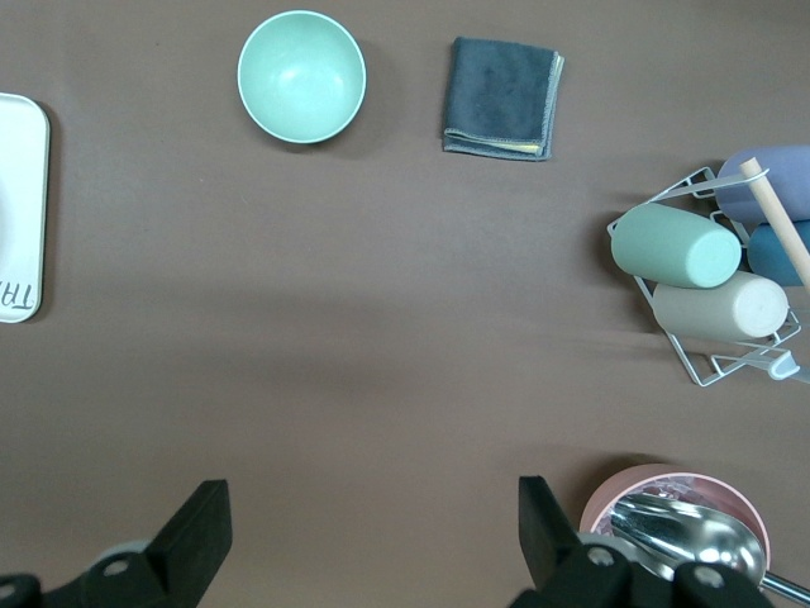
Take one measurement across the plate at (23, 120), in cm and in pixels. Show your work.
Real size ≈ 25.9 cm
Opposite edges: (24, 98), (24, 319)
Apparent size = 319 − 98 = 221 px
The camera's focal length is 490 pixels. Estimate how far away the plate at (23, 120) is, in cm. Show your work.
Depth = focal length × real size / apparent size = 490 × 25.9 / 221 = 57.4 cm
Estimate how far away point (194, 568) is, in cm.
12.3
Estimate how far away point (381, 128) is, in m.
0.567
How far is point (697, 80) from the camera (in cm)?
55.5
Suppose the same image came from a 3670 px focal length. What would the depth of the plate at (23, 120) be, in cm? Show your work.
Depth = focal length × real size / apparent size = 3670 × 25.9 / 221 = 430.1 cm
